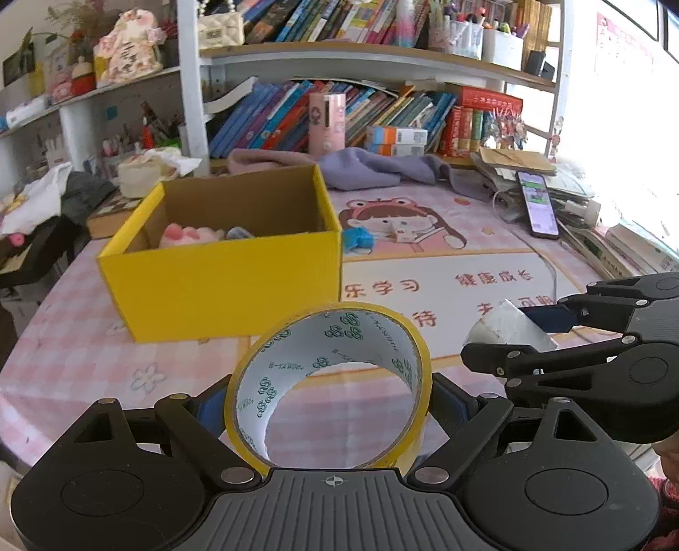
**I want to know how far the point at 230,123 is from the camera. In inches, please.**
28.6 inches

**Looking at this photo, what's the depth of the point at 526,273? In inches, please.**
18.0 inches

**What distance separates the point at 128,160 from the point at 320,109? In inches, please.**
16.4 inches

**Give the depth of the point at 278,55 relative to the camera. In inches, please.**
26.7 inches

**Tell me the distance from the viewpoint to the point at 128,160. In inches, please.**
20.6 inches

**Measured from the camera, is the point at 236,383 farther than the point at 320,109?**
No

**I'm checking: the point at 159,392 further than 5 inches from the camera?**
Yes

